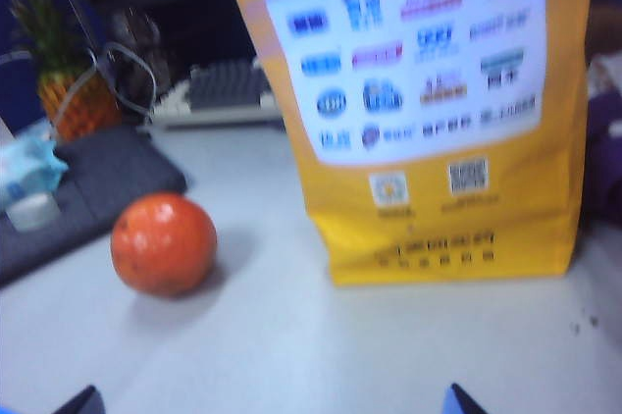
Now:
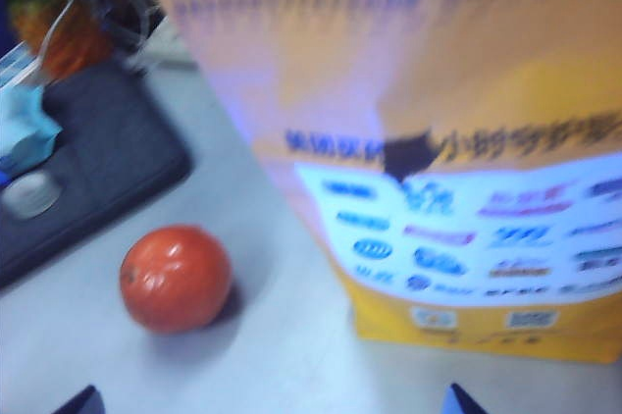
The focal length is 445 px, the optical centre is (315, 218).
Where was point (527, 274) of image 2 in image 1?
[449, 97]
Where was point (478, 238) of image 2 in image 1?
[405, 50]
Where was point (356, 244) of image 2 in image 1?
[318, 101]
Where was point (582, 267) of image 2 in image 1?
[488, 84]
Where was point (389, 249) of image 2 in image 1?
[343, 96]
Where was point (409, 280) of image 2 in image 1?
[363, 135]
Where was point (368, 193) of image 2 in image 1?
[321, 21]
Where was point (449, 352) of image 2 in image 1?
[419, 284]
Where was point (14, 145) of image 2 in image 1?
[23, 176]
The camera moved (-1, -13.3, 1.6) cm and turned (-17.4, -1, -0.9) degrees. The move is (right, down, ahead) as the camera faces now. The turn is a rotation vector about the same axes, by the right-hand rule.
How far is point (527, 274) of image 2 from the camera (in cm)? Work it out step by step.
In image 1: (449, 97)
Lens distortion: small
Without the rotation = (449, 97) rotated by (17.4, 1, 0.9) degrees = (481, -65)
Parallax in y = -65 - 274 = -339 px
Pixels from centre = -65 - 218 = -283 px
Depth = (focal length * move down - pixels from centre * move ahead) / parallax = (445 * (-13.3) - (-283) * 1.6) / (-339) = (-5918.5 - (-452.8)) / (-339) = -5465.7 / (-339) = 16.1 cm
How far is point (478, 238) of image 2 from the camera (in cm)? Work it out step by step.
In image 1: (405, 50)
Lens distortion: small
Without the rotation = (405, 50) rotated by (17.4, 1, 0.9) degrees = (435, -130)
Parallax in y = -130 - 238 = -368 px
Pixels from centre = -130 - 218 = -348 px
Depth = (focal length * move down - pixels from centre * move ahead) / parallax = (445 * (-13.3) - (-348) * 1.6) / (-368) = (-5918.5 - (-556.8)) / (-368) = -5361.7 / (-368) = 14.6 cm
